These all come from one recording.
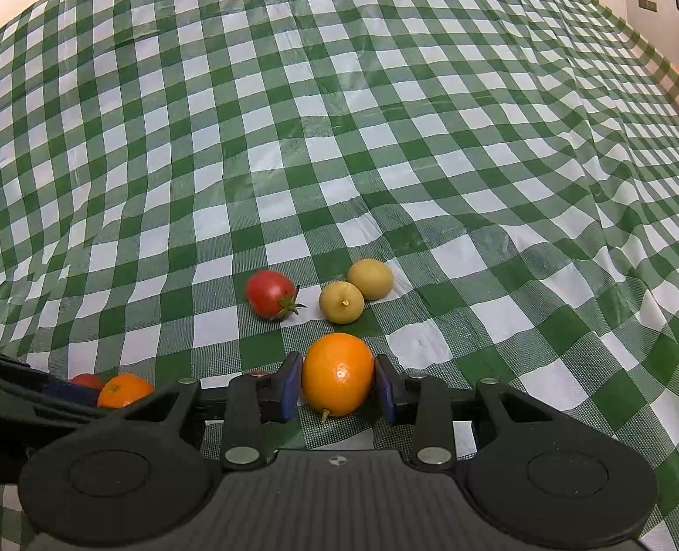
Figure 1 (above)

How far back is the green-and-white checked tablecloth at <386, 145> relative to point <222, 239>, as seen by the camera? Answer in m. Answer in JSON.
{"answer_m": 0.044}
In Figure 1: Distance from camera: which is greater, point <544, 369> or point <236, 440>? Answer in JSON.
{"answer": "point <544, 369>"}
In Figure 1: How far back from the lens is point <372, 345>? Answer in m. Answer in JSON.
{"answer_m": 0.184}
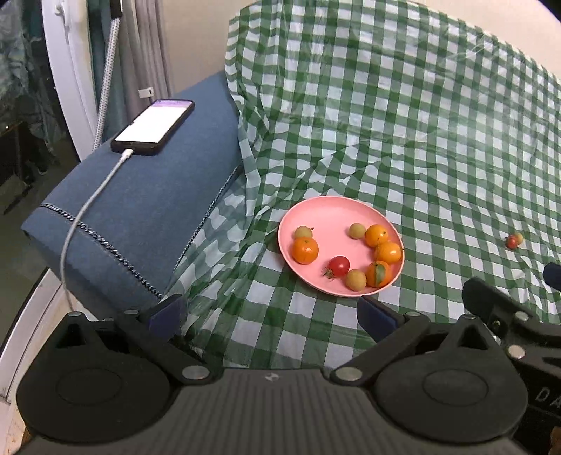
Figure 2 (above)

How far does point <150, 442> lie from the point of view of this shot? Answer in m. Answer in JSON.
{"answer_m": 0.033}
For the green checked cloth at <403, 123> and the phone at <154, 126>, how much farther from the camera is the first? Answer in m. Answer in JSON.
{"answer_m": 0.258}
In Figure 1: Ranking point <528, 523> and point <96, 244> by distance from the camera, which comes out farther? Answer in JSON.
{"answer": "point <96, 244>"}
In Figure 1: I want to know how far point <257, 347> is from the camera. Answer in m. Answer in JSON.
{"answer_m": 0.193}
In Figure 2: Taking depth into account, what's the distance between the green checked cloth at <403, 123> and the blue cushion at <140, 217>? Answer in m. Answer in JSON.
{"answer_m": 0.643}
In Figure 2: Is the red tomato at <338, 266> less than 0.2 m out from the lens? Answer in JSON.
{"answer": false}
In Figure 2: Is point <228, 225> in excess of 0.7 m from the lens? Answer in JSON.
{"answer": false}
